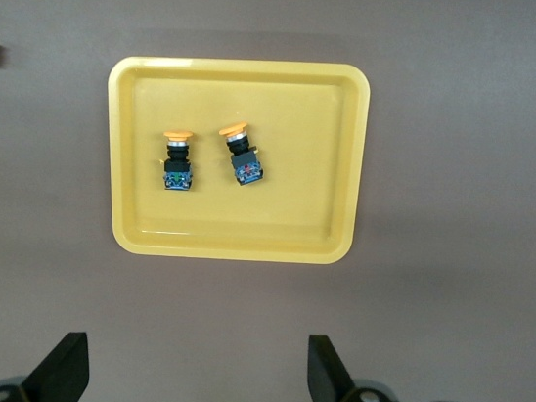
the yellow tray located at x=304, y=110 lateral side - Right
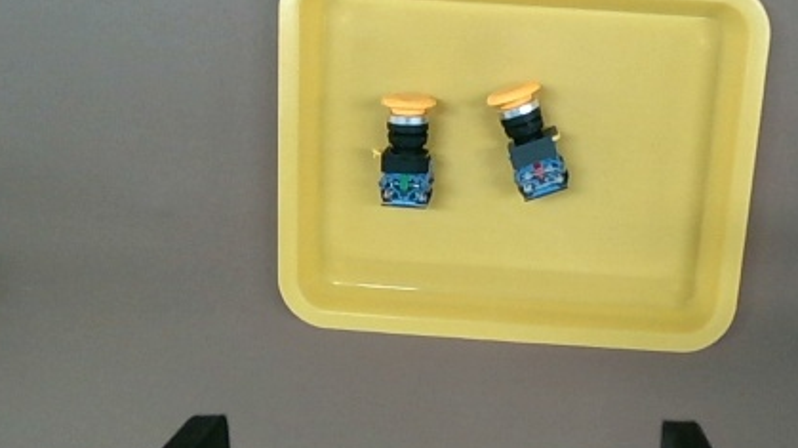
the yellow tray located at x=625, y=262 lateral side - Right
